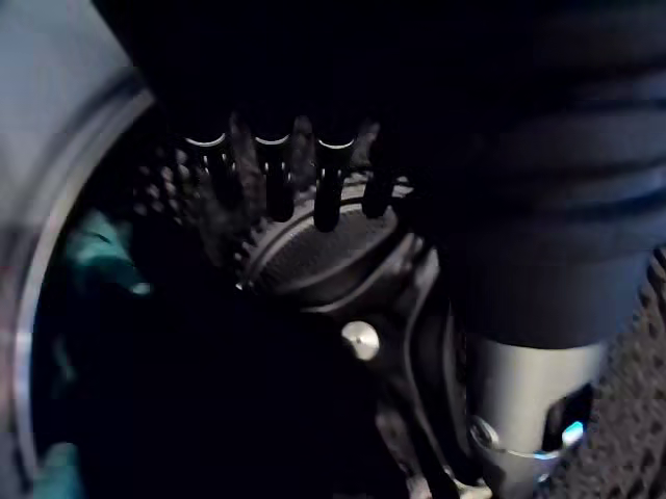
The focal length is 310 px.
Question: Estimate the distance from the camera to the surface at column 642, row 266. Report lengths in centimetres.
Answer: That's 6.0 centimetres.

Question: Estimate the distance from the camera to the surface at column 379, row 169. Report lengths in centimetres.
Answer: That's 10.0 centimetres.

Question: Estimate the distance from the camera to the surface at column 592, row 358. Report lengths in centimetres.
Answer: That's 6.8 centimetres.

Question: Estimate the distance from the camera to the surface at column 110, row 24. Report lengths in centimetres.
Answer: That's 6.0 centimetres.

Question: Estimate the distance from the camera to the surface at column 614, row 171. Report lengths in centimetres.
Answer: That's 4.7 centimetres.

